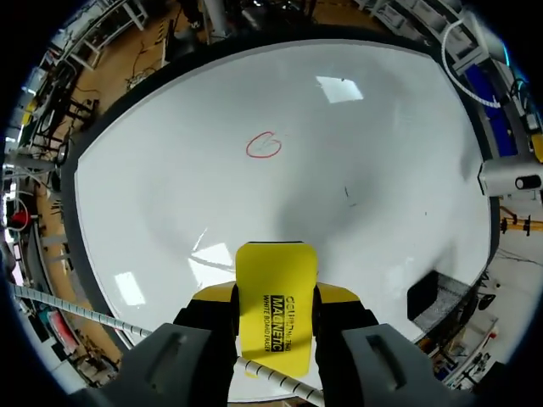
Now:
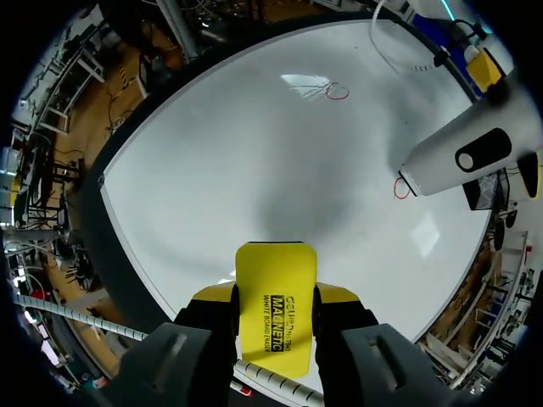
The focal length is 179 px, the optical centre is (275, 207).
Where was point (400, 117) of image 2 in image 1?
[345, 197]
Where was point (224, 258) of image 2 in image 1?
[129, 269]
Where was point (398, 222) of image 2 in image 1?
hidden
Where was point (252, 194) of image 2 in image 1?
[148, 235]
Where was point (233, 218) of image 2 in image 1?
[135, 246]
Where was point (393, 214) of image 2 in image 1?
hidden
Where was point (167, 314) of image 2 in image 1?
[99, 285]
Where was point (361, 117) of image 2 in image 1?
[278, 188]
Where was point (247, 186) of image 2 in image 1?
[146, 226]
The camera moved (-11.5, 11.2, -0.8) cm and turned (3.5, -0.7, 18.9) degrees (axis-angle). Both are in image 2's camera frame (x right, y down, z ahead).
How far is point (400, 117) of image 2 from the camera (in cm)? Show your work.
In image 1: (345, 197)
Lens distortion: too large to triangulate
Depth ≈ 19.9 cm
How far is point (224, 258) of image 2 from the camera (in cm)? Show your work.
In image 1: (129, 269)
Lens distortion: too large to triangulate
Depth ≈ 19.0 cm
